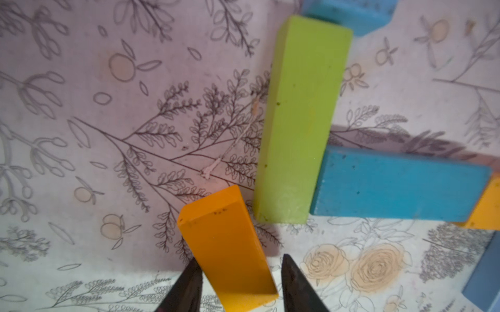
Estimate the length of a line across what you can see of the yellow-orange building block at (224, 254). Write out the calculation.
Actual size ≈ 2.8 cm
Edges: (199, 265), (259, 240)
Size in the image = √((259 - 199)² + (265 - 240)²) = 65 px
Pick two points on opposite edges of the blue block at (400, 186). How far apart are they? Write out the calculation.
Actual size ≈ 3.0 cm
Edges: (397, 218), (404, 154)
Size in the image = √((404 - 397)² + (218 - 154)²) = 64 px
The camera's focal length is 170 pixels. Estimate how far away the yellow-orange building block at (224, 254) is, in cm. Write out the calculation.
Distance from the camera = focal length · actual size / size in the image = 170 · 2.8 / 65 = 7.3 cm
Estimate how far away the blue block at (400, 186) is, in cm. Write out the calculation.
Distance from the camera = focal length · actual size / size in the image = 170 · 3.0 / 64 = 8.0 cm
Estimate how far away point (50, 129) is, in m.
0.066
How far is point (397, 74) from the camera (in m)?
0.077
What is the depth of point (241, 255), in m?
0.077
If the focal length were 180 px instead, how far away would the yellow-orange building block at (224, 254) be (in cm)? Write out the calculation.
Distance from the camera = focal length · actual size / size in the image = 180 · 2.8 / 65 = 7.8 cm
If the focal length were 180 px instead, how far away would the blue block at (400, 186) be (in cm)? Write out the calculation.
Distance from the camera = focal length · actual size / size in the image = 180 · 3.0 / 64 = 8.4 cm
